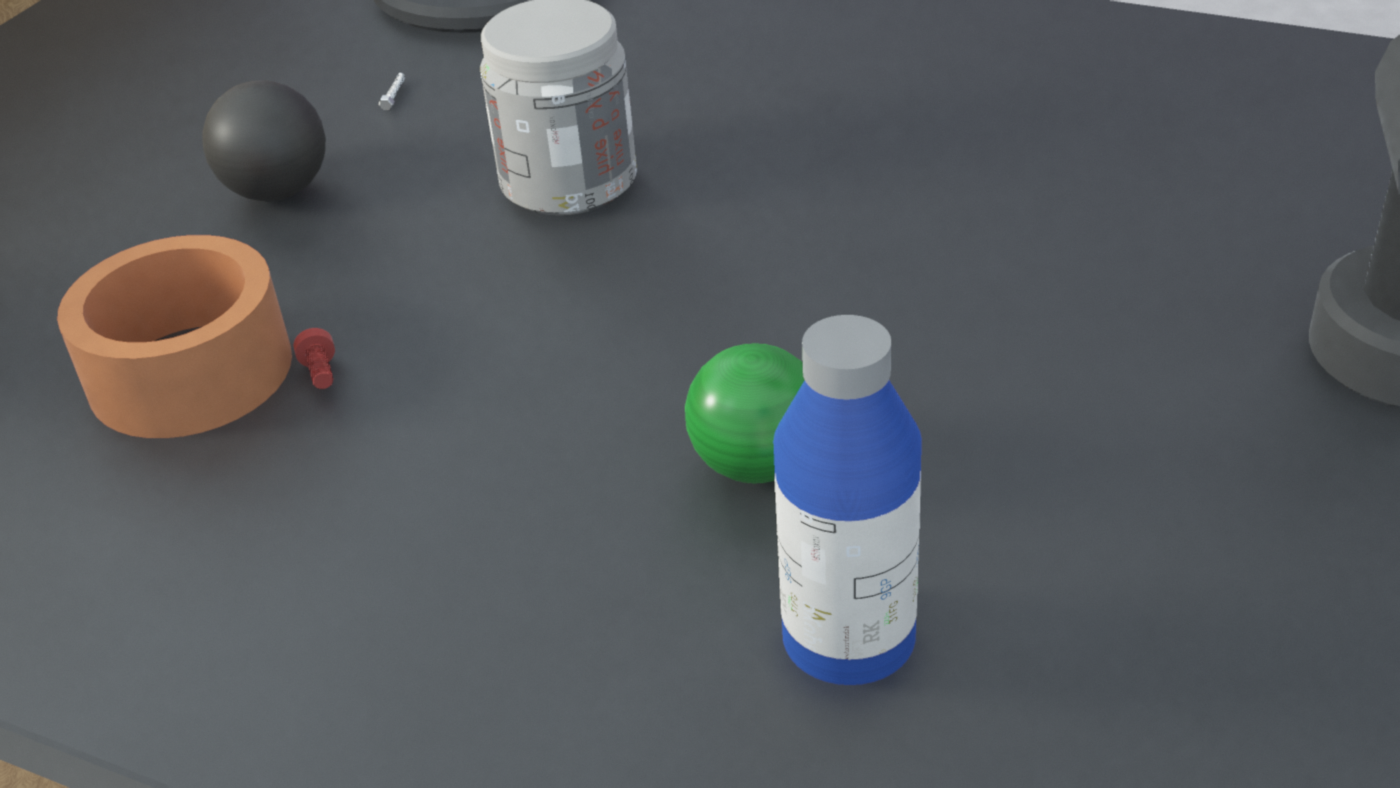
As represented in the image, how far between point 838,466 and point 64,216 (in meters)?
0.563

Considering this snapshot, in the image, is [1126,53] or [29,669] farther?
[1126,53]

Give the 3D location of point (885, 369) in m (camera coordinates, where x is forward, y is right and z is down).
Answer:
(0.544, 0.062, -0.008)

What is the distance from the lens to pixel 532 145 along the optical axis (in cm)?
85.4

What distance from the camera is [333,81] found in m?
1.024

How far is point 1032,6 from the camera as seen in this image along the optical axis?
1.042 metres

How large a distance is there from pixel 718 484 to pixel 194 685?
0.233m

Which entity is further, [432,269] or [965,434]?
[432,269]

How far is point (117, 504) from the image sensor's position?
2.386 feet

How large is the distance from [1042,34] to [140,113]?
0.566 m

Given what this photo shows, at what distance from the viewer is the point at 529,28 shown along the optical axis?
33.48 inches

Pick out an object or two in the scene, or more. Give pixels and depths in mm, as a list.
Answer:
- bolt [389, 98]: 988 mm
- ball [742, 409]: 671 mm

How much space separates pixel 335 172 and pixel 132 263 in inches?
6.77

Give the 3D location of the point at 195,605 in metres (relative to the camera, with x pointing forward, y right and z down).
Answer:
(0.675, -0.211, 0.088)

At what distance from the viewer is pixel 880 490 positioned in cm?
55.8

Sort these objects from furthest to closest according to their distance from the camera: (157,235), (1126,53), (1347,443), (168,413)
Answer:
1. (1126,53)
2. (157,235)
3. (168,413)
4. (1347,443)

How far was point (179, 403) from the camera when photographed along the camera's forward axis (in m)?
0.750

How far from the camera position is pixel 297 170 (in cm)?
88.8
